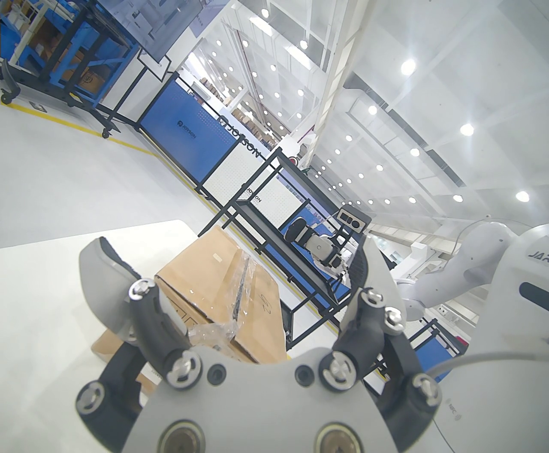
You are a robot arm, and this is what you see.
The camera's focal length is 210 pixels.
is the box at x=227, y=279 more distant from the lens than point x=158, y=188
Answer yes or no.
no
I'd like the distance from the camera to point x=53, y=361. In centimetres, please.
22.3 cm
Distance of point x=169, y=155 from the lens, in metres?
3.420 m
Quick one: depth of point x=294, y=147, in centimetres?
469.8 cm
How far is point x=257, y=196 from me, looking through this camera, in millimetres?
3253 mm
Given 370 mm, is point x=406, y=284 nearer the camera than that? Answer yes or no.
no
